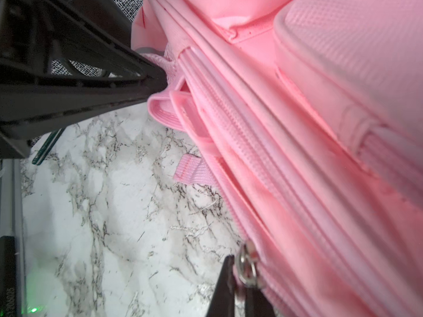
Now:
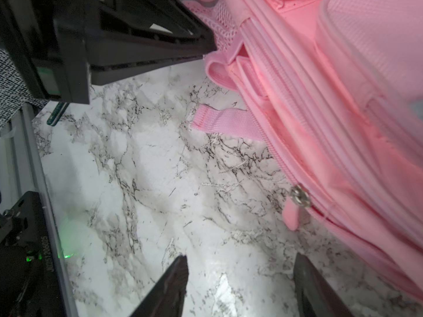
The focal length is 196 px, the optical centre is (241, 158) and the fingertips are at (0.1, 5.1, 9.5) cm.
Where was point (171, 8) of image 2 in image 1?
[110, 51]
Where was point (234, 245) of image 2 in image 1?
[200, 303]
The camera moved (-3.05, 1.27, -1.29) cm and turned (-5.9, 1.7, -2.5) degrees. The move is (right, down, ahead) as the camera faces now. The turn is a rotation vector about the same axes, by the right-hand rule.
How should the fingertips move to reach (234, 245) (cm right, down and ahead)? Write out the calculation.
Same point in image 1: (200, 303)
Lens distortion: small
With the camera's turn undone = (200, 303) rotated by (5.9, -1.7, 2.5) degrees = (191, 273)
Disparity in x = 191 - 234 = -43 px
Pixels from centre = 191 - 241 = -50 px
Depth = (focal length * move right - pixels from centre * move ahead) / disparity = (196 * (-3.05) - (-50) * (-1.29)) / (-43) = (-597.8 - 64.5) / (-43) = -662.3 / (-43) = 15.4 cm
Right of the camera ~ -0.6 cm
Down from the camera ~ 6.4 cm
Offset = (right, down, depth) - fingertips = (-0.6, 6.4, 15.4) - (0.1, 5.1, 9.5) = (-0.7, 1.3, 5.9) cm
Would the fingertips close on that exact spot? no
